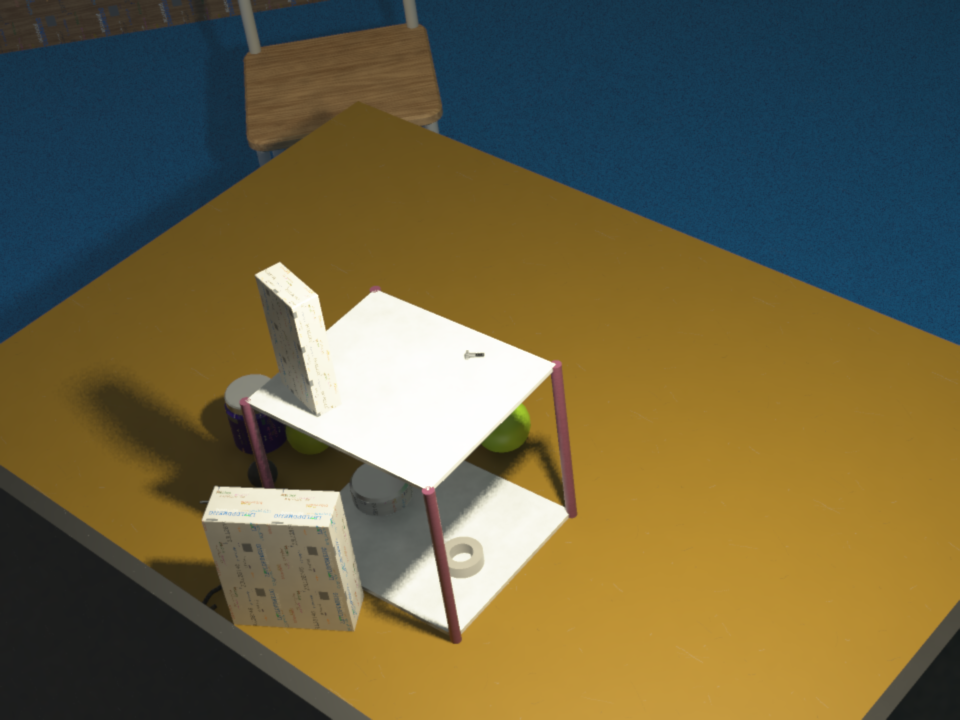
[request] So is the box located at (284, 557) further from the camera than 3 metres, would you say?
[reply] Nope.
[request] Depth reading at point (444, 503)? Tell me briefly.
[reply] 2.34 metres, roughly.
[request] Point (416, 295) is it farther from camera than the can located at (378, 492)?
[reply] Yep.
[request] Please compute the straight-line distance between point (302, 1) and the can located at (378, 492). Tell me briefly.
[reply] About 3.10 metres.
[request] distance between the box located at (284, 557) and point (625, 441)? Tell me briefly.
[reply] Roughly 0.55 metres.
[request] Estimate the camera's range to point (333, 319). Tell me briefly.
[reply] Roughly 2.69 metres.
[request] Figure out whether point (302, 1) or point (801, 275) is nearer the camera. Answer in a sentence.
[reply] It's point (801, 275).
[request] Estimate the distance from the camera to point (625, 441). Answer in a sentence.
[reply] It's roughly 2.41 metres from the lens.
